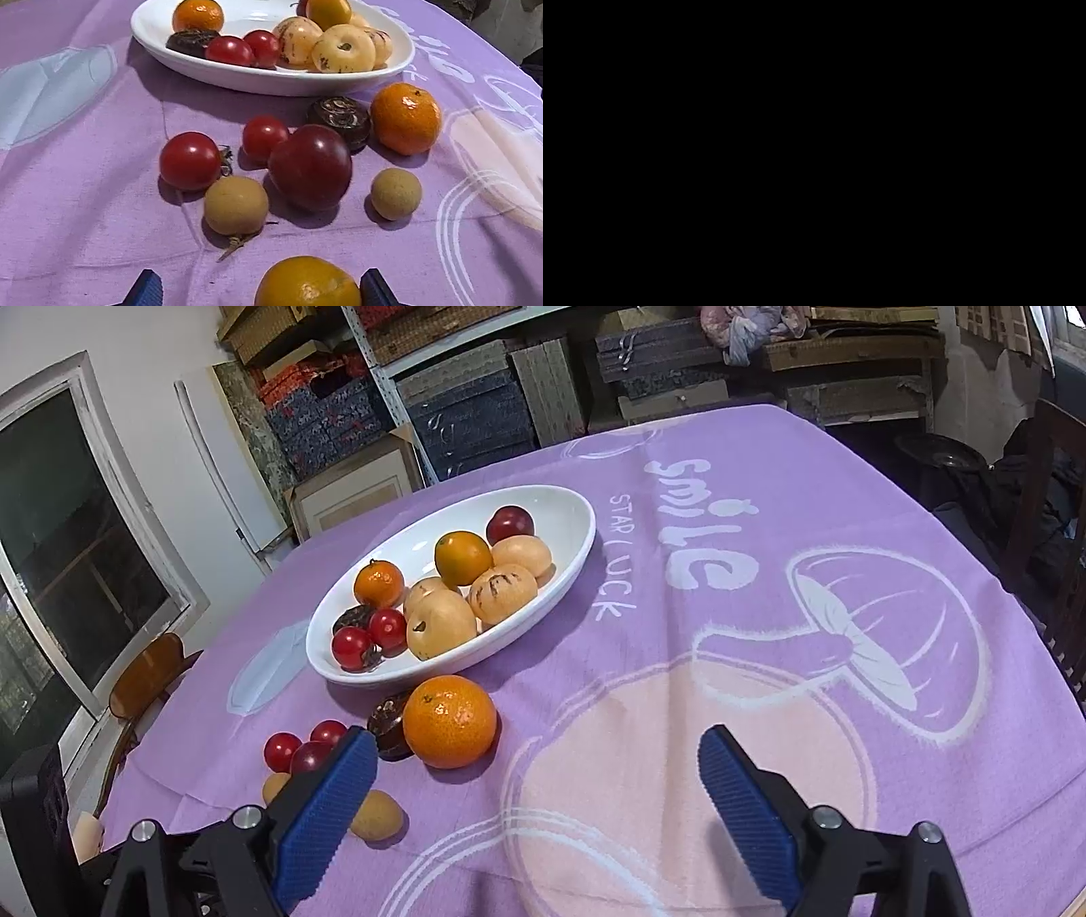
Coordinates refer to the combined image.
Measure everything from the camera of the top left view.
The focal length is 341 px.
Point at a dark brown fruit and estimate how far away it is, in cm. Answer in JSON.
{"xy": [340, 115], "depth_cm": 19.5}
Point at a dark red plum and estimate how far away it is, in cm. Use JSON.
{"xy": [311, 166], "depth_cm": 14.9}
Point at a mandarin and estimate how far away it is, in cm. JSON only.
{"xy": [405, 118], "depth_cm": 18.5}
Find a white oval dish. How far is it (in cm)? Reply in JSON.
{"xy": [271, 83], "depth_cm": 20.1}
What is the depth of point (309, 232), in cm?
16.1
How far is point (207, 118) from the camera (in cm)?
21.4
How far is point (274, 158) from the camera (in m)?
0.159
